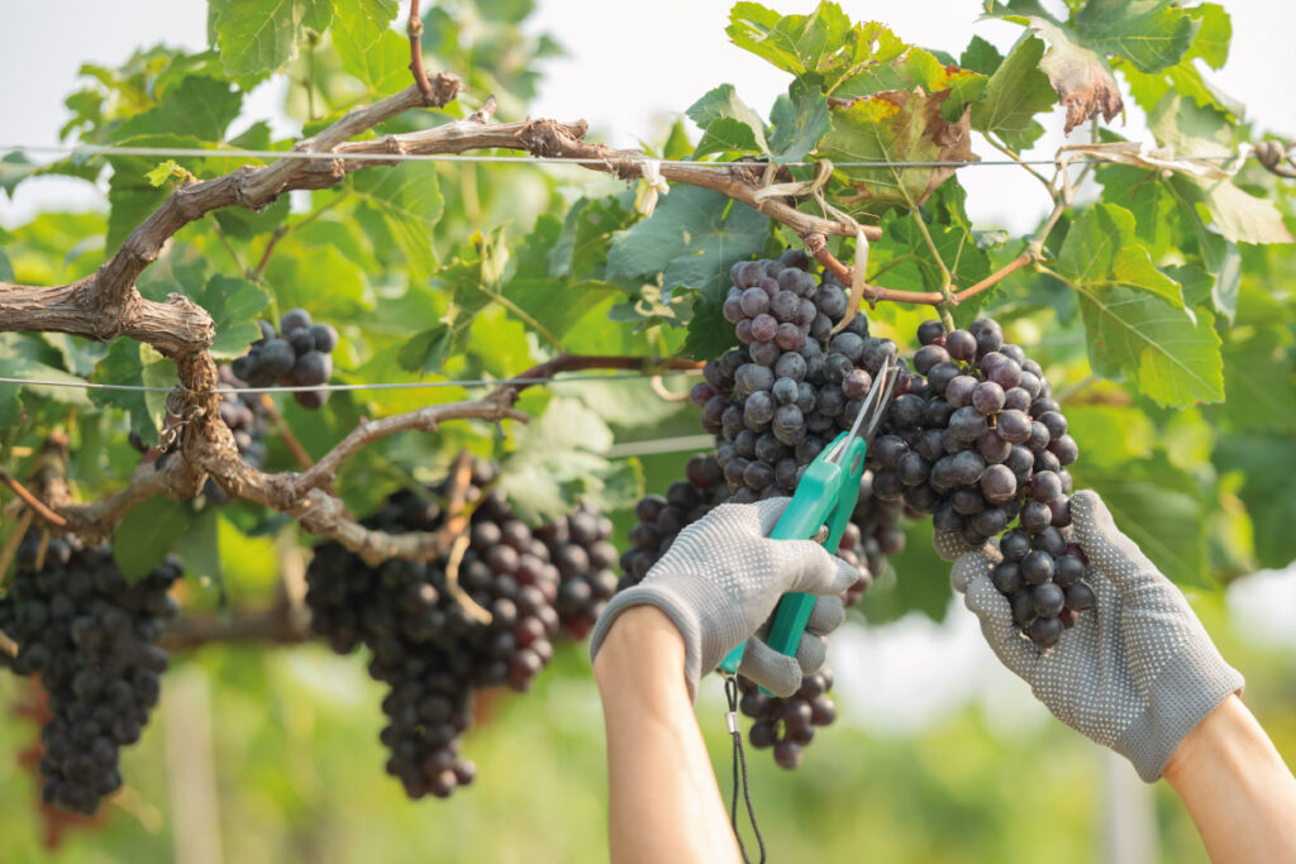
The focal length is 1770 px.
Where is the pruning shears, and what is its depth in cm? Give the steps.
Location: (824, 510)
Edges: (762, 690), (889, 358)
Size in the image = sqrt((889 - 762)^2 + (690 - 358)^2) = 355 px
Physical size ≈ 17.1 cm
Distance = focal length * physical size / size in the image = 1770 * 17.1 / 355 = 85.3 cm
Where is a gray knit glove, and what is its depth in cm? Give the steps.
Location: (1113, 647)
Edges: (987, 548), (1195, 724)
Size in the image = sqrt((1195 - 987)^2 + (724 - 548)^2) = 272 px
Physical size ≈ 13.1 cm
Distance = focal length * physical size / size in the image = 1770 * 13.1 / 272 = 85.2 cm
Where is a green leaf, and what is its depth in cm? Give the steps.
Location: (1138, 314)
Edges: (1076, 220), (1197, 399)
Size in the image = sqrt((1197 - 1076)^2 + (399 - 220)^2) = 216 px
Physical size ≈ 11.4 cm
Distance = focal length * physical size / size in the image = 1770 * 11.4 / 216 = 93.4 cm
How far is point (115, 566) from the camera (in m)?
1.154
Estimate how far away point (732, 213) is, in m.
0.940
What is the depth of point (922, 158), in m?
0.919
